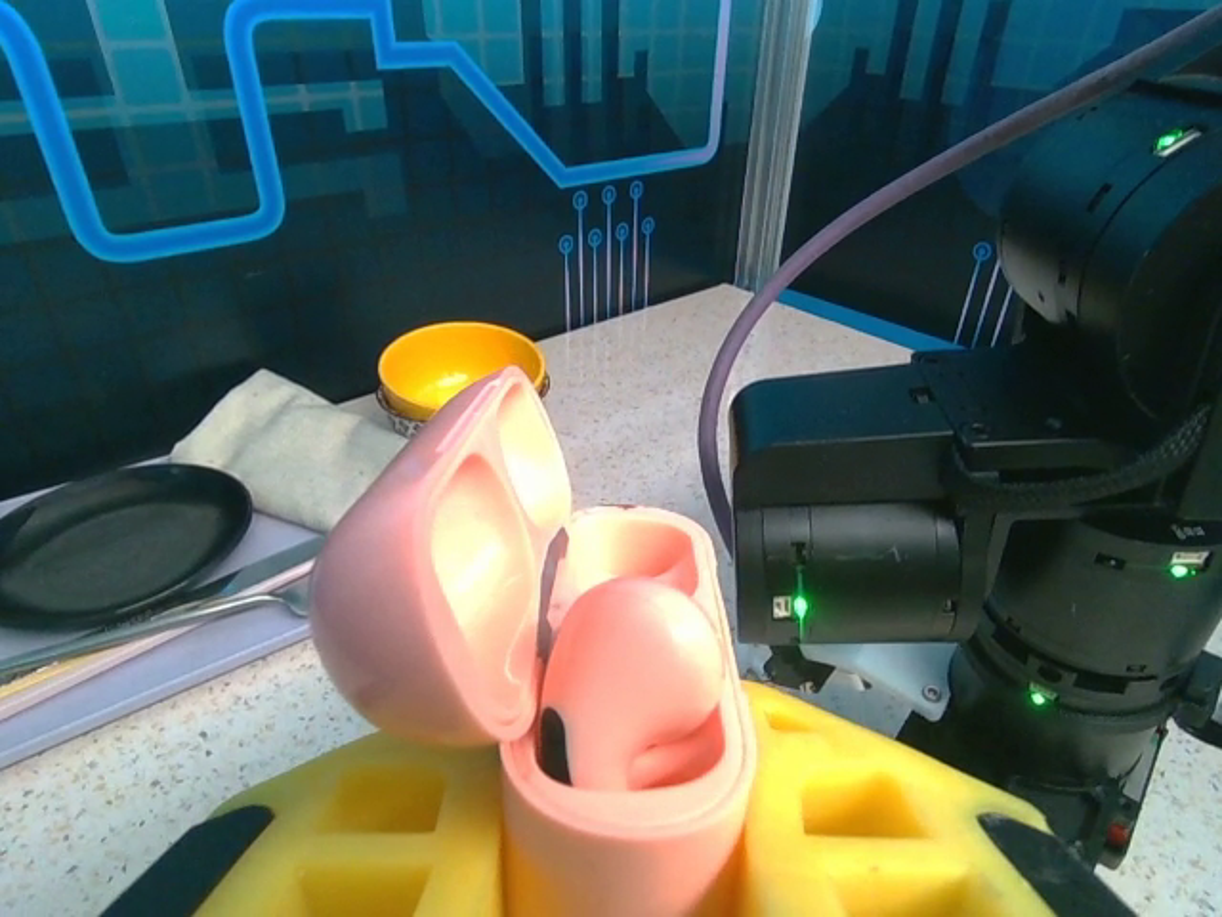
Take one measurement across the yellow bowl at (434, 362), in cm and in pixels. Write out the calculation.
Physical span ≈ 11.0 cm
Edges: (383, 383), (536, 346)
Span in the image = √((536 - 383)² + (383 - 346)²) = 157 px
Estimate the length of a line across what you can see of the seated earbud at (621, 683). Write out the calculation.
Physical span ≈ 1.5 cm
Edges: (542, 676), (721, 694)
Span in the image = √((721 - 542)² + (694 - 676)²) = 180 px
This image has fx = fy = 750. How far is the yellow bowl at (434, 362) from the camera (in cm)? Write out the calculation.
Depth = focal length × physical span / span in the image = 750 × 11.0 / 157 = 52.5 cm
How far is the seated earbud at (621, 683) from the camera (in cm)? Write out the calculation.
Depth = focal length × physical span / span in the image = 750 × 1.5 / 180 = 6.2 cm
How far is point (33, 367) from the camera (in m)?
0.471
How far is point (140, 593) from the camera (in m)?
0.400
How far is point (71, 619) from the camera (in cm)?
37.4
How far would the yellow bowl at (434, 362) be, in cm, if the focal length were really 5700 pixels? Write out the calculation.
Depth = focal length × physical span / span in the image = 5700 × 11.0 / 157 = 399.4 cm
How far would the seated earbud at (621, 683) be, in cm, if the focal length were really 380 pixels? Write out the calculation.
Depth = focal length × physical span / span in the image = 380 × 1.5 / 180 = 3.2 cm
